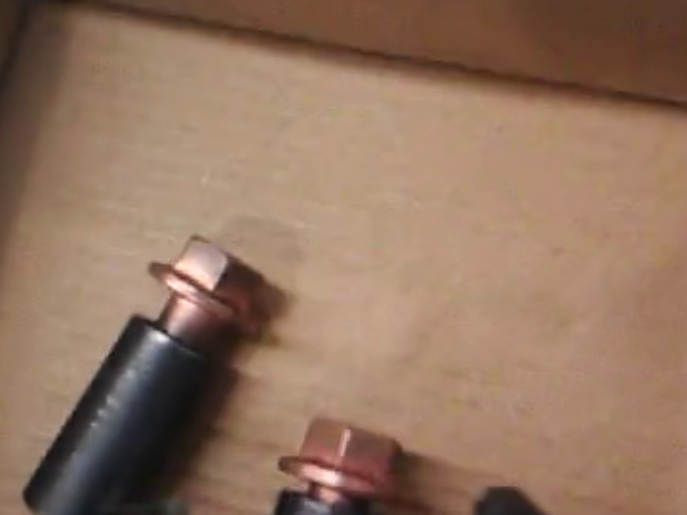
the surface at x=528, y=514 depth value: 10.9 cm.
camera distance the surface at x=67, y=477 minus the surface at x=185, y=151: -2.2 cm.
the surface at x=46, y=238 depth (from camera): 16.3 cm.
